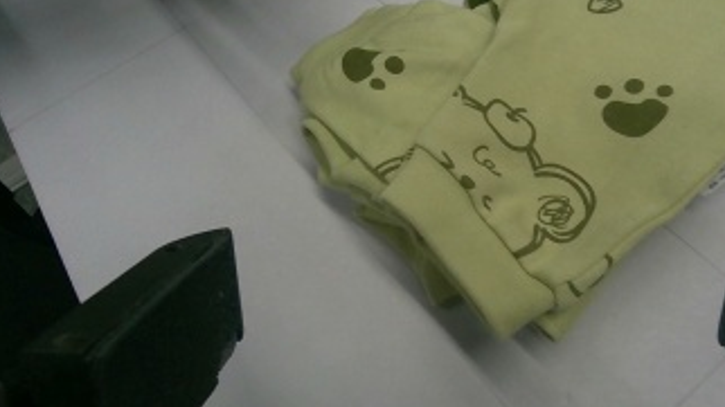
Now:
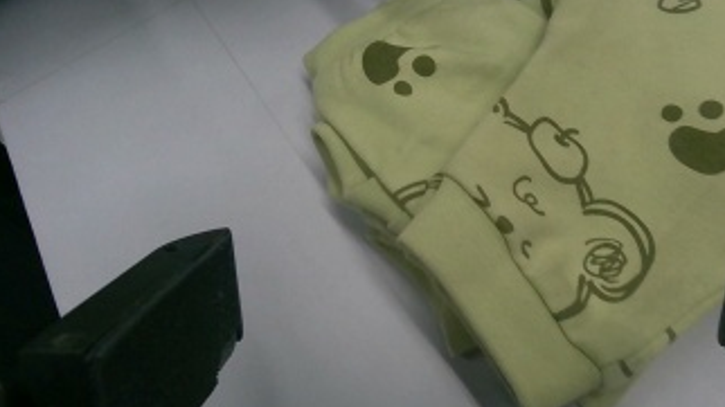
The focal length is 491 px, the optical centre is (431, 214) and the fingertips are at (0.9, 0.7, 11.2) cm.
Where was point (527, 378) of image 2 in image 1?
[493, 302]
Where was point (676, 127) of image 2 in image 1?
[607, 102]
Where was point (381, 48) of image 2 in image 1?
[357, 53]
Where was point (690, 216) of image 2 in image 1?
[622, 171]
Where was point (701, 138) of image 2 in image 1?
[627, 109]
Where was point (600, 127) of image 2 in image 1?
[544, 105]
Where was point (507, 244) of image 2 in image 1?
[471, 198]
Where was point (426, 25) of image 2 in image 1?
[394, 33]
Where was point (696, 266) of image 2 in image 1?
[628, 207]
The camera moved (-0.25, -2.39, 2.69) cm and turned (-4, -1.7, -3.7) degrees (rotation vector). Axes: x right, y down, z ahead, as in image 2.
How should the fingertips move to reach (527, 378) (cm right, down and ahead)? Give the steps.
In image 1: (493, 302)
Lens distortion: small
Corrected for the turn = (493, 302) rotated by (4, 1.7, 3.7) degrees = (502, 272)
Parallax in y = 272 - 378 = -106 px
Pixels from centre = 272 - 214 = 58 px
Depth = (focal length * move down - pixels from centre * move ahead) / parallax = (491 * (-2.39) - 58 * 2.69) / (-106) = (-1173.49 - 156.02) / (-106) = -1329.51 / (-106) = 12.5 cm
Right of the camera = (x - centre x) * depth / focal length = (527 - 431) * 12.5 / 491 = 2.4 cm
Down from the camera = (y - centre y) * depth / focal length = (378 - 214) * 12.5 / 491 = 4.2 cm
Offset = (right, down, depth) - fingertips = (2.4, 4.2, 12.5) - (0.9, 0.7, 11.2) = (1.5, 3.5, 1.3) cm
Between the fingers? no
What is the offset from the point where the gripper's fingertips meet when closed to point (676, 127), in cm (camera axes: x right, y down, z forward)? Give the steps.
In image 1: (607, 102)
Lens distortion: small
Corrected for the turn = (607, 102) rotated by (4, 1.7, 3.7) degrees = (635, 76)
Parallax in y = 76 - 127 = -51 px
Pixels from centre = 76 - 214 = -138 px
Depth = (focal length * move down - pixels from centre * move ahead) / parallax = (491 * (-2.39) - (-138) * 2.69) / (-51) = (-1173.49 - (-371.22)) / (-51) = -802.27 / (-51) = 15.7 cm
Right of the camera = (x - centre x) * depth / focal length = (676 - 431) * 15.7 / 491 = 7.8 cm
Down from the camera = (y - centre y) * depth / focal length = (127 - 214) * 15.7 / 491 = -2.8 cm
Offset = (right, down, depth) - fingertips = (7.8, -2.8, 15.7) - (0.9, 0.7, 11.2) = (6.9, -3.5, 4.5) cm
Between the fingers? no
